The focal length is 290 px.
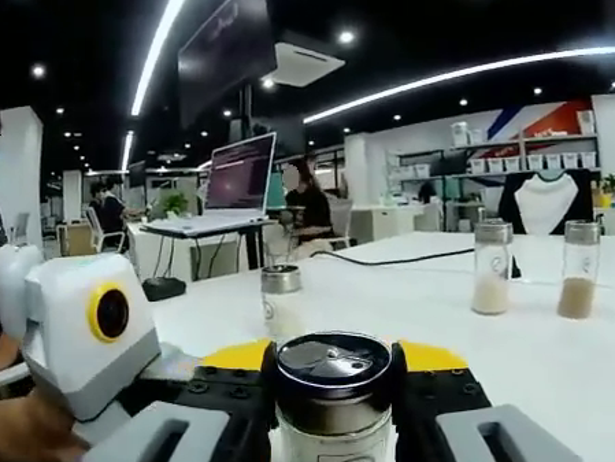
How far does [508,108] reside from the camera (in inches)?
159.57

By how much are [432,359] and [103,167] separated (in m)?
6.656

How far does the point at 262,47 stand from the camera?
0.630 metres

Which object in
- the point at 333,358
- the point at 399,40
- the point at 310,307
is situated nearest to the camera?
the point at 333,358

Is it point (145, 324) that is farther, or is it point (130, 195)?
point (130, 195)

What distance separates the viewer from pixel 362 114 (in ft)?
17.810

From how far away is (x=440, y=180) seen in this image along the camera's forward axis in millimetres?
3699

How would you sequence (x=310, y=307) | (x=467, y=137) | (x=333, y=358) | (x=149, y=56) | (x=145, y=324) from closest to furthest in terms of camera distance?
(x=333, y=358)
(x=145, y=324)
(x=310, y=307)
(x=149, y=56)
(x=467, y=137)

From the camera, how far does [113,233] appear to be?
2984 mm

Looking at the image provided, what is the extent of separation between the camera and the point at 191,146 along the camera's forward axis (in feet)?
17.931

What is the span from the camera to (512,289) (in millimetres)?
389

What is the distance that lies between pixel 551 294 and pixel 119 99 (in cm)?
523.9

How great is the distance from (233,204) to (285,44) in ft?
8.087

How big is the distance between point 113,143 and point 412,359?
6.833m

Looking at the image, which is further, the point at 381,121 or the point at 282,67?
the point at 381,121

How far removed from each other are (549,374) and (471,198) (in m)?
5.343

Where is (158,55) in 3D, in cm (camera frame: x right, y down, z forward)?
(-165.6, -182.6, 237.7)

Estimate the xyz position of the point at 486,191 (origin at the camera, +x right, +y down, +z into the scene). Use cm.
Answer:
(304.6, -65.0, 421.7)

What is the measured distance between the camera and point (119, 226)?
124.06 inches

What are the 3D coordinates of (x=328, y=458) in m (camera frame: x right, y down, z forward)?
(0.006, 0.091, 0.089)

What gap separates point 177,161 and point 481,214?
18.931 feet

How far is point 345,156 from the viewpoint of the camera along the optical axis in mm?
5769
